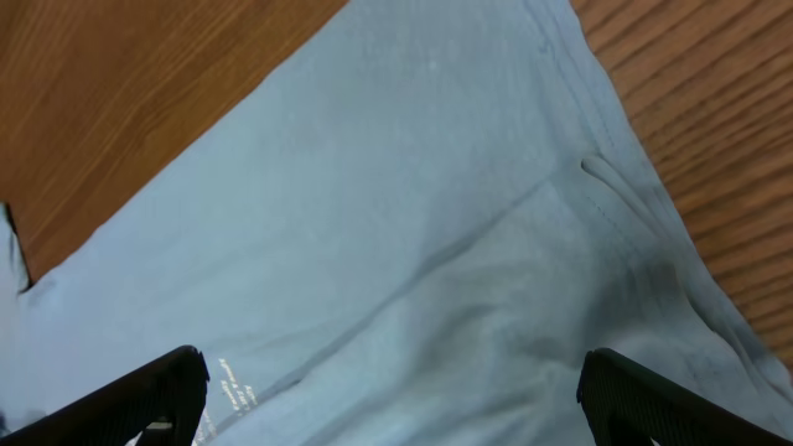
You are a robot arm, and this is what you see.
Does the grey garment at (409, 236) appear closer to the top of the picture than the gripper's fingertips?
yes
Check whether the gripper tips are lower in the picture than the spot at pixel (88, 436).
no
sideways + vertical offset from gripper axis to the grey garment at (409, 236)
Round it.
1 centimeter right / 2 centimeters down
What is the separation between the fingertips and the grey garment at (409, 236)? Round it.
11 centimeters
